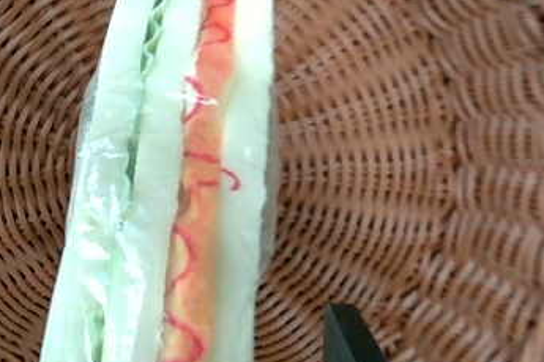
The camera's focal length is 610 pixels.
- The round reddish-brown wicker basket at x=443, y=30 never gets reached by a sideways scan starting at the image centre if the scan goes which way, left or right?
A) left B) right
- A) left
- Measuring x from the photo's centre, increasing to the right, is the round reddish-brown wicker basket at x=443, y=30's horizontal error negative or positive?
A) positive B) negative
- A) positive
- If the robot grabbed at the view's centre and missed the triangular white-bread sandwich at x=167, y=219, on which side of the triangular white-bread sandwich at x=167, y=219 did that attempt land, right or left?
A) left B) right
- B) right
